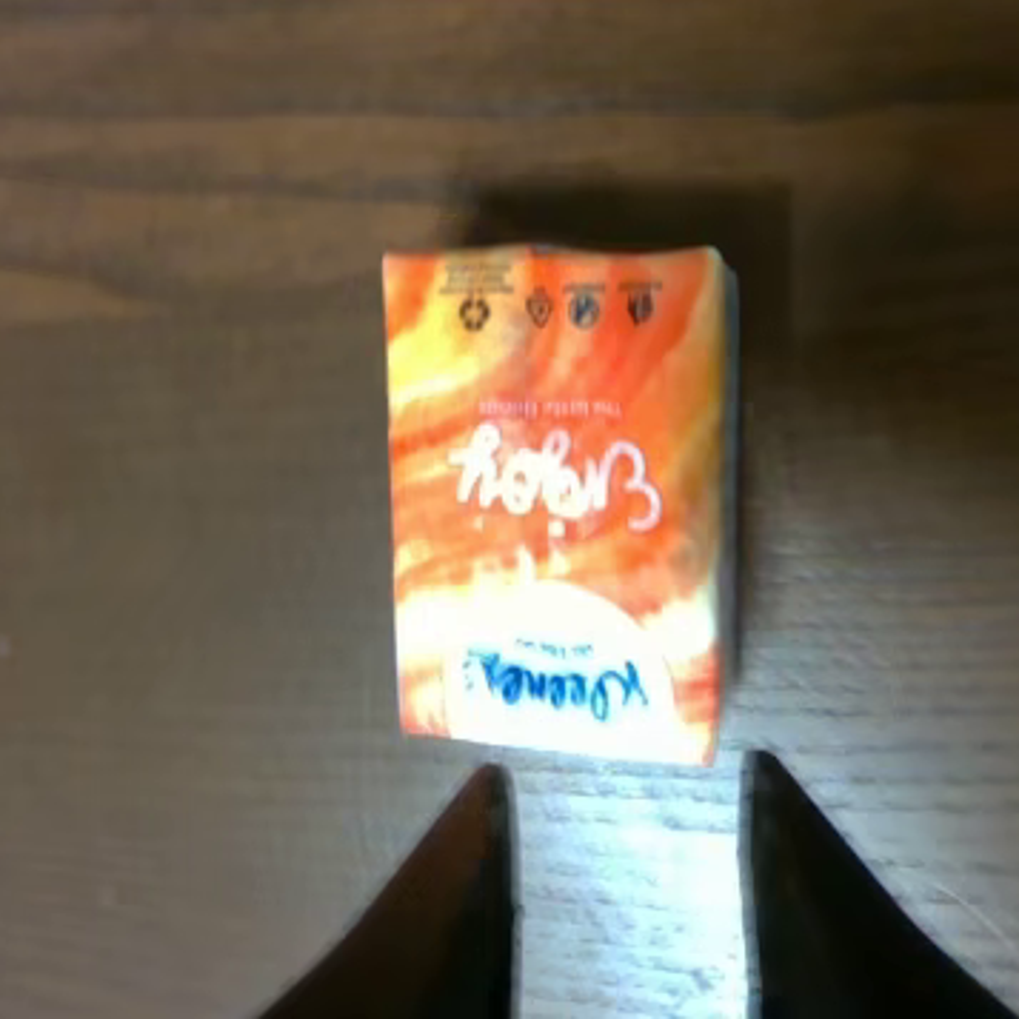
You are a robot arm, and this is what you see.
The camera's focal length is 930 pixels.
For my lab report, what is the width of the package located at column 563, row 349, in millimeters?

50 millimeters

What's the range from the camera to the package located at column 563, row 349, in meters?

0.130 meters

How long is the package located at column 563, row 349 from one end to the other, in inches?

2.8 inches

